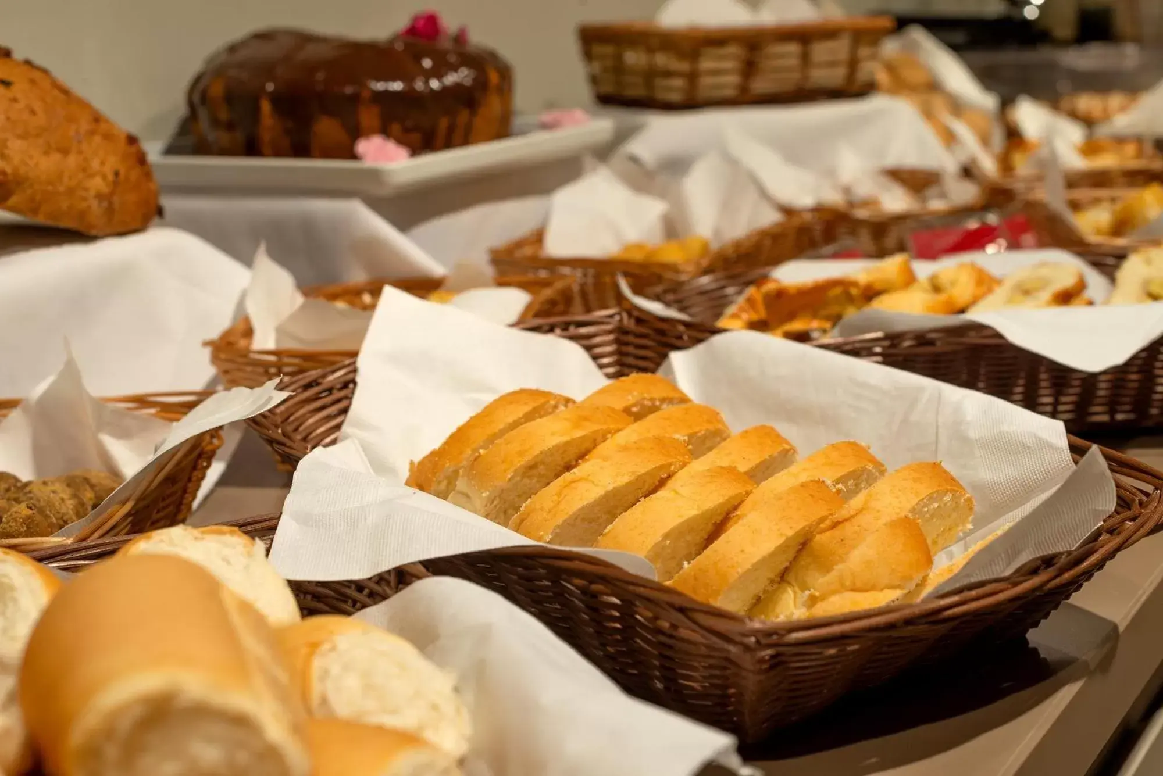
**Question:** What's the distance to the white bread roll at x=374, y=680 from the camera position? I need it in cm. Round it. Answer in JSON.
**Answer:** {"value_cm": 63}

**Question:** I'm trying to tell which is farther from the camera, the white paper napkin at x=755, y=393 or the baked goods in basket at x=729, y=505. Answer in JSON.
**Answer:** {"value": "white paper napkin"}

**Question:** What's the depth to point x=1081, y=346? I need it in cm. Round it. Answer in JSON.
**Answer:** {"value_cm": 95}

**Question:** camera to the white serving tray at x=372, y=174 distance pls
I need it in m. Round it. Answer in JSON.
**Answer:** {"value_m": 1.15}

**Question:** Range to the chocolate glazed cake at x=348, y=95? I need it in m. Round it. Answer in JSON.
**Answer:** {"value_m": 1.16}

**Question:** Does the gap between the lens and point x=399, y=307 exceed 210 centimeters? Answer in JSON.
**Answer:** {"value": false}

